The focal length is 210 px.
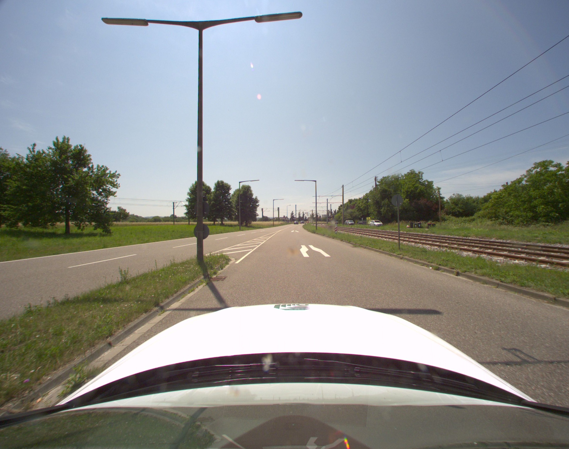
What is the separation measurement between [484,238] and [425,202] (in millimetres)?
33303

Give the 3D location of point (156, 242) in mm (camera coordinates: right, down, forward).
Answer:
(-10130, 1483, 16320)

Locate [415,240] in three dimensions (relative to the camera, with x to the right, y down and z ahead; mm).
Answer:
(8797, 1188, 14714)

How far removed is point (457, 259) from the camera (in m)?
7.18

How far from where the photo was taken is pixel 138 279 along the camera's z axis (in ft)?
17.8

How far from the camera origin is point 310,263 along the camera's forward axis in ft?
26.8

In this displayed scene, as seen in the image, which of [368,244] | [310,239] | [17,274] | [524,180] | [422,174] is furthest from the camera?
[422,174]

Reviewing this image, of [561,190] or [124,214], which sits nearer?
[561,190]

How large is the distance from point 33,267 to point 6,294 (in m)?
3.93

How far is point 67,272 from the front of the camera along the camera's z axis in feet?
22.4

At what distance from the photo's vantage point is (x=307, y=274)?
21.1 feet

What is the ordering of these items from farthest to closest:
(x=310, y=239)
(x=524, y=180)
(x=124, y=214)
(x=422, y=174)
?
(x=124, y=214), (x=422, y=174), (x=524, y=180), (x=310, y=239)

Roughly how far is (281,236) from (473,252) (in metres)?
17.6

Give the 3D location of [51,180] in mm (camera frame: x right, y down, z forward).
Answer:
(-22464, -4029, 20155)

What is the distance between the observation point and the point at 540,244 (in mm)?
10836

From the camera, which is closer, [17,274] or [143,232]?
[17,274]

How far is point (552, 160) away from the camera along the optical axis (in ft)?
84.0

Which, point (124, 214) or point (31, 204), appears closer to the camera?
point (31, 204)

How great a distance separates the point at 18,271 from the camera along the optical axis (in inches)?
273

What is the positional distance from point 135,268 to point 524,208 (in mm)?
40748

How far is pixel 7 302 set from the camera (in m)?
4.32

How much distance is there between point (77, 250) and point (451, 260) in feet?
58.3

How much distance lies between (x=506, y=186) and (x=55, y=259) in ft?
149
